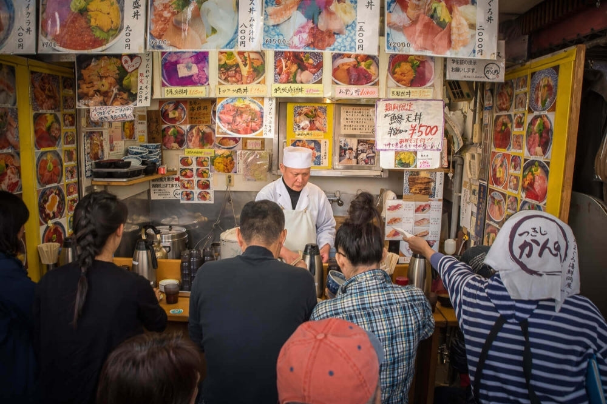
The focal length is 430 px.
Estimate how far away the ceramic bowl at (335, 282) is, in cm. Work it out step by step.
Edge pixels: (333, 270), (333, 297)
Actual span across the line of sight ≈ 17.4 cm
Span in the image = 297 - 270 = 27 px
Distance from the camera = focal length · actual span / span in the image = 430 · 17.4 / 27 = 277.1 cm
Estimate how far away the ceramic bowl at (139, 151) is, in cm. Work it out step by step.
Edge pixels: (127, 150), (148, 151)
Actual span across the line of sight ≈ 25.2 cm
Span in the image = √((148 - 127)² + (151 - 150)²) = 21 px
Distance from the camera = focal length · actual span / span in the image = 430 · 25.2 / 21 = 516.0 cm
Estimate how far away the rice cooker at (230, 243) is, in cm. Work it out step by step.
Edge pixels: (230, 228), (230, 257)
Actual span across the line of sight ≈ 24.1 cm
Span in the image = 257 - 228 = 29 px
Distance from the camera = focal length · actual span / span in the image = 430 · 24.1 / 29 = 357.3 cm
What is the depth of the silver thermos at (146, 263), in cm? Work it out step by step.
Edge pixels: (138, 239), (155, 286)
Actual span across the line of sight ≈ 38.3 cm
Span in the image = √((155 - 138)² + (286 - 239)²) = 50 px
Distance from the camera = focal length · actual span / span in the image = 430 · 38.3 / 50 = 329.4 cm
